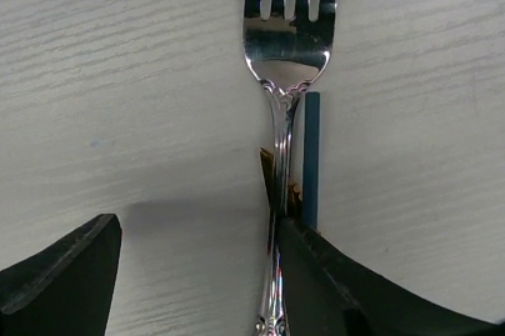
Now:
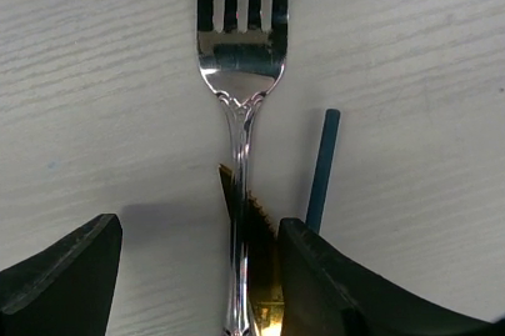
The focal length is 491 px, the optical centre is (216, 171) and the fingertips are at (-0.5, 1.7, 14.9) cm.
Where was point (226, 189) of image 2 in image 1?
[267, 173]
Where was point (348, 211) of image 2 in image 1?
[387, 200]
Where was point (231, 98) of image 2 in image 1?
[275, 86]
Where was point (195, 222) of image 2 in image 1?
[231, 206]
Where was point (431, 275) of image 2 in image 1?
[470, 266]
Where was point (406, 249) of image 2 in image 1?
[446, 239]
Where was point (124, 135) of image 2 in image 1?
[167, 116]
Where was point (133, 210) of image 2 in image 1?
[171, 191]
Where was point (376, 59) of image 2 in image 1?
[424, 47]
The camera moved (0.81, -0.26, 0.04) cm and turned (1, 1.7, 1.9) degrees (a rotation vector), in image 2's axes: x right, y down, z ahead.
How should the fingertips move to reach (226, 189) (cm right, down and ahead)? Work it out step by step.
Same point in image 1: (267, 173)
Lens distortion: small
Corrected for the turn = (267, 173) rotated by (-1, -1.7, -1.9) degrees = (253, 180)
Parallax in x = 253 - 226 = 27 px
Pixels from centre = 253 - 216 = 37 px
Depth = (focal length · move right - pixels from centre · move ahead) / parallax = (491 · 0.81 - 37 · 0.04) / 27 = (397.71 - 1.48) / 27 = 396.23 / 27 = 14.7 cm
Right of the camera = (x - centre x) · depth / focal length = (226 - 216) · 14.7 / 491 = 0.3 cm
Down from the camera = (y - centre y) · depth / focal length = (189 - 171) · 14.7 / 491 = 0.5 cm
From the fingertips = (right, down, depth) - fingertips = (0.3, 0.5, 14.7) - (-0.5, 1.7, 14.9) = (0.8, -1.2, -0.2) cm
Would the fingertips close on that exact spot? maybe
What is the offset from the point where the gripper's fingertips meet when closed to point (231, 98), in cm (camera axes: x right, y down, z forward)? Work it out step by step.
Same point in image 1: (275, 86)
Lens distortion: small
Corrected for the turn = (275, 86) rotated by (-1, -1.7, -1.9) degrees = (257, 93)
Parallax in x = 257 - 231 = 26 px
Pixels from centre = 257 - 216 = 41 px
Depth = (focal length · move right - pixels from centre · move ahead) / parallax = (491 · 0.81 - 41 · 0.04) / 26 = (397.71 - 1.64) / 26 = 396.07 / 26 = 15.2 cm
Right of the camera = (x - centre x) · depth / focal length = (231 - 216) · 15.2 / 491 = 0.5 cm
Down from the camera = (y - centre y) · depth / focal length = (98 - 171) · 15.2 / 491 = -2.3 cm
From the fingertips = (right, down, depth) - fingertips = (0.5, -2.3, 15.2) - (-0.5, 1.7, 14.9) = (1.0, -4.0, 0.3) cm
Would the fingertips close on that exact spot? no
